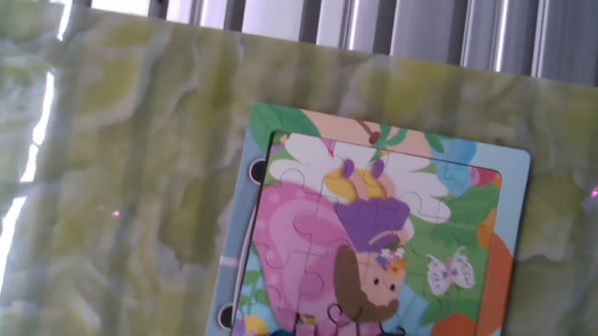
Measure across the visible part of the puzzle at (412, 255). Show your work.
Real size ~ 14.7 cm
Opposite edges: (231, 222), (510, 273)
Apparent size = sqrt((510 - 231)**2 + (273 - 222)**2) = 284 px
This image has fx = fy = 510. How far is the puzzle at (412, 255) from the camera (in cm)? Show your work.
Distance = focal length * real size / apparent size = 510 * 14.7 / 284 = 26.4 cm
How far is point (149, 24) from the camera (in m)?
0.273
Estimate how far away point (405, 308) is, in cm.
26.5
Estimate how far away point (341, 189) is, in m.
0.267
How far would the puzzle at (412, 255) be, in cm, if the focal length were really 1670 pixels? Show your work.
Distance = focal length * real size / apparent size = 1670 * 14.7 / 284 = 86.4 cm
